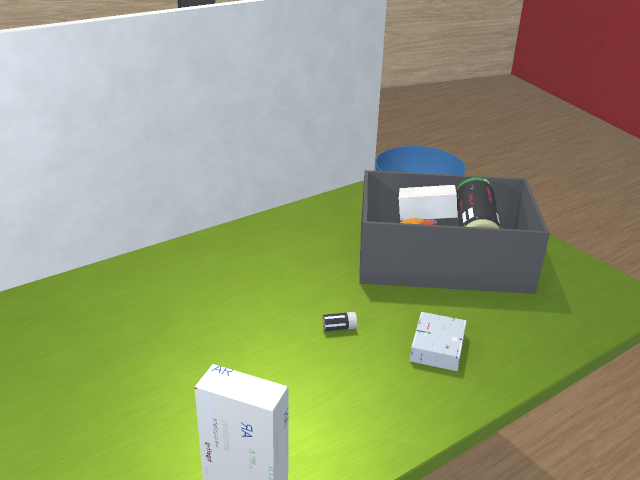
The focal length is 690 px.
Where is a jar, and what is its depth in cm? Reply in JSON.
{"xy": [477, 204], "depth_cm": 117.1}
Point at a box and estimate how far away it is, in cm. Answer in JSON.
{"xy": [438, 341], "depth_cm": 100.7}
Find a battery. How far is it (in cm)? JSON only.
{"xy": [339, 321], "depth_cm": 105.3}
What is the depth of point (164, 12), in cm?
125.9
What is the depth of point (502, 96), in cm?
418.6
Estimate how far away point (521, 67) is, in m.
4.463
